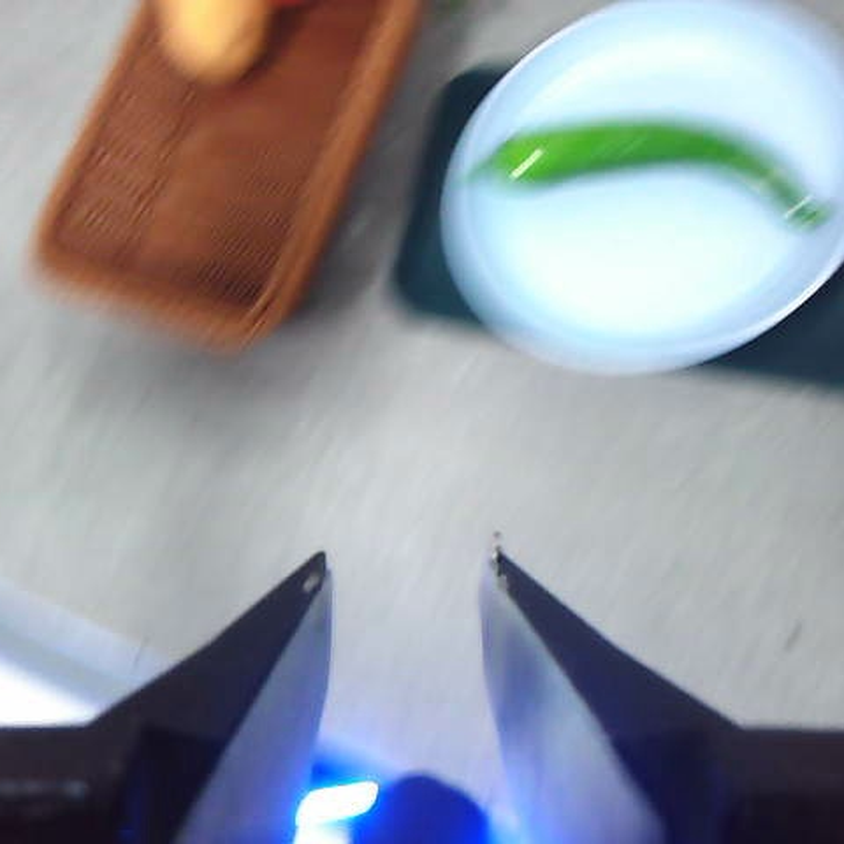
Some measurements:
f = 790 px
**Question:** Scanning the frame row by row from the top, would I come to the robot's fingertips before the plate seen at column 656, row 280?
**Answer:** No.

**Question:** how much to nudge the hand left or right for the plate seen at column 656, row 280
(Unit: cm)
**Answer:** Right 12.5 cm.

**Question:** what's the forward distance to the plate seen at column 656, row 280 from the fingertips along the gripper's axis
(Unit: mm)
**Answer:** 293 mm.

